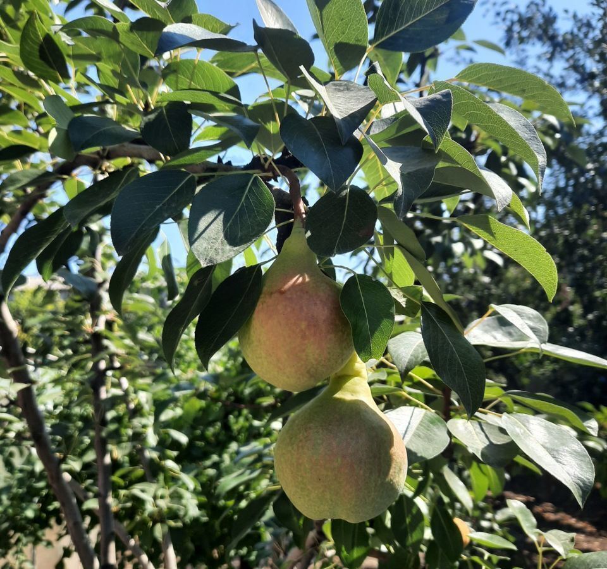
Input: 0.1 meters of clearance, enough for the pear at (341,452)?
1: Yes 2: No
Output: 1
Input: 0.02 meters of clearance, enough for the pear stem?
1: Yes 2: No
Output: 1
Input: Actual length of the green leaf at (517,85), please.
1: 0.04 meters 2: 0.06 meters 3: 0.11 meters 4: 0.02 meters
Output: 2
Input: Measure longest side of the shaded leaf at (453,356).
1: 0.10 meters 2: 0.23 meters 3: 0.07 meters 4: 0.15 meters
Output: 3
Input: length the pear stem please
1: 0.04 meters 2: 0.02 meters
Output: 1
